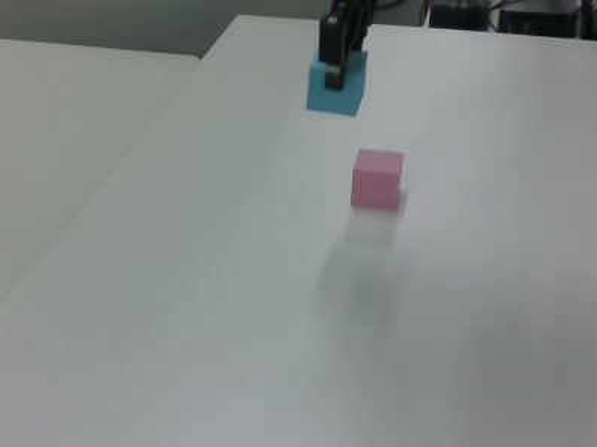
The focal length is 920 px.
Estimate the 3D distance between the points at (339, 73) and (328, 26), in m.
0.075
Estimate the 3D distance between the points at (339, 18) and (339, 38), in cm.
2.2
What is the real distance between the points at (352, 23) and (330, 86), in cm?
7.9
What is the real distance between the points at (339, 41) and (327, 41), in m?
0.015
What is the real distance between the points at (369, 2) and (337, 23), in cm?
7.4
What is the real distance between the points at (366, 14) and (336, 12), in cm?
6.9
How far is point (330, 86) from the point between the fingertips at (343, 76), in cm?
4.1
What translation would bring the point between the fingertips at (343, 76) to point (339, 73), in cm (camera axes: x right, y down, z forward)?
-1.3, 0.6, -4.6
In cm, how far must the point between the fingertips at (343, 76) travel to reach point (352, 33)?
8.0
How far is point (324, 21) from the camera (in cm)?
101.7
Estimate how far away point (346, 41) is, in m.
1.054
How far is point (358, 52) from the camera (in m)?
1.125
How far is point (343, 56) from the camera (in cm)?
106.0
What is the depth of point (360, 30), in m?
1.111
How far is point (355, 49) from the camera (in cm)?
112.5
